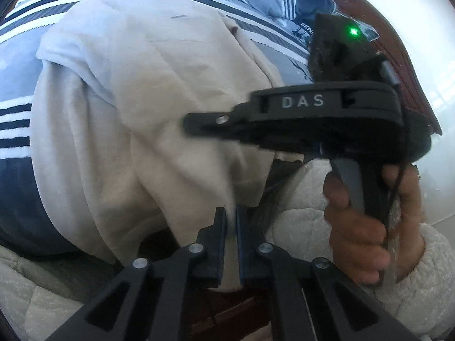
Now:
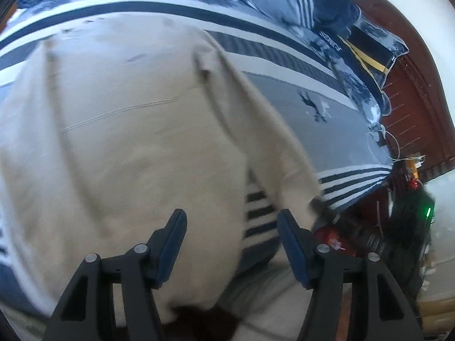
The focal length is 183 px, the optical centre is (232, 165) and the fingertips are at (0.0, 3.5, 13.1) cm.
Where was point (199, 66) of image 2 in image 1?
[228, 25]
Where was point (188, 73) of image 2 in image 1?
[222, 27]
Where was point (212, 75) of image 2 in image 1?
[235, 33]
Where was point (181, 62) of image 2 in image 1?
[213, 22]
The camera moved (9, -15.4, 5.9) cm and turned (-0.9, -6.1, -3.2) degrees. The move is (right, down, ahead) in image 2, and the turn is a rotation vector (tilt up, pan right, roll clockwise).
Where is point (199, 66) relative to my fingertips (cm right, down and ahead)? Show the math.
Match in image 1: (228, 25)
Lens distortion: too large to triangulate
Depth by eye ≈ 26.6 cm
Right of the camera ≈ -5.5 cm
Down from the camera ≈ -16.3 cm
Offset = (right, down, depth) − fingertips = (-5.5, -16.3, 26.6) − (0.0, 3.5, 13.1) = (-5.5, -19.8, 13.5) cm
Would closing now pinch that exact spot? no
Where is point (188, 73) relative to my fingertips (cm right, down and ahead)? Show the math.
Match in image 1: (222, 27)
Lens distortion: too large to triangulate
Depth by eye ≈ 25.4 cm
Right of the camera ≈ -7.0 cm
Down from the camera ≈ -14.4 cm
Offset = (right, down, depth) − fingertips = (-7.0, -14.4, 25.4) − (0.0, 3.5, 13.1) = (-7.0, -17.9, 12.3) cm
Would closing now pinch that exact spot? no
